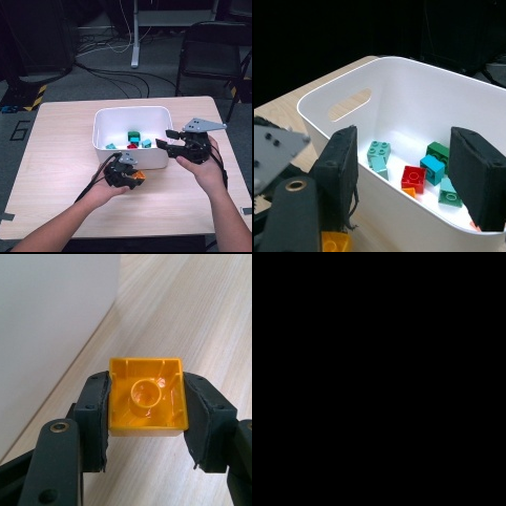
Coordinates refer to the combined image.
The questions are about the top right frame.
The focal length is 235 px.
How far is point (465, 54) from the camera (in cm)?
170.9
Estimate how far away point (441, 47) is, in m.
1.794
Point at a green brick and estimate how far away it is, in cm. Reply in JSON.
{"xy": [438, 151], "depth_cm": 35.3}
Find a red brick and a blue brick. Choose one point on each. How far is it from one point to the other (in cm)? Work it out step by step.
Red brick: at (413, 179), depth ~ 33.0 cm
Blue brick: at (432, 168), depth ~ 33.2 cm
Gap in the image plane ~ 3.0 cm
Depth gap = 33.2 - 33.0 = 0.2 cm
Distance = sqrt(gap in the image plane**2 + depth gap**2) = sqrt(3.0**2 + 0.2**2) = 3.0 cm
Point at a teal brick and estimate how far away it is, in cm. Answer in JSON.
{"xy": [378, 151], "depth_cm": 38.2}
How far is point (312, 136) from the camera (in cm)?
27.2
